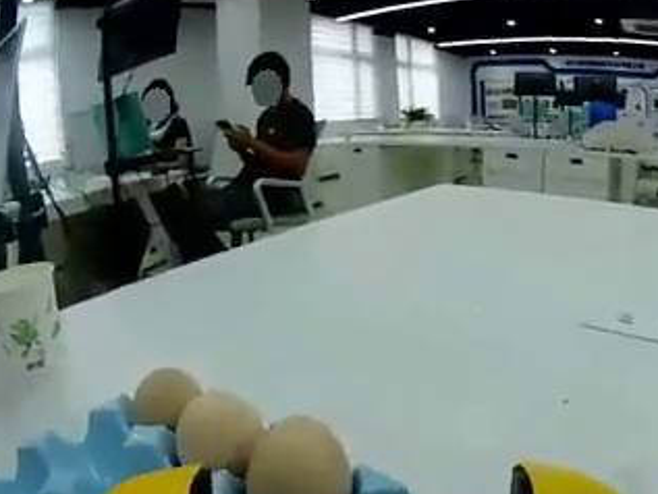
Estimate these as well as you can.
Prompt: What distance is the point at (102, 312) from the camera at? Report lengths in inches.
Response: The camera is 16.7 in from the point at (102, 312).

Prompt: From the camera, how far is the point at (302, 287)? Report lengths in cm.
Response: That's 45.1 cm.

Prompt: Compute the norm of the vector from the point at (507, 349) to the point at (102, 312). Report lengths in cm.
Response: About 39.6 cm apart.

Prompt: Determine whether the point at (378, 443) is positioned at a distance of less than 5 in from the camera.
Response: No.

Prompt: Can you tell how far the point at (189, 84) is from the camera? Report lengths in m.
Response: Maybe 4.810 m.

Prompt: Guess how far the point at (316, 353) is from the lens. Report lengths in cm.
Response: I'd estimate 31.8 cm.

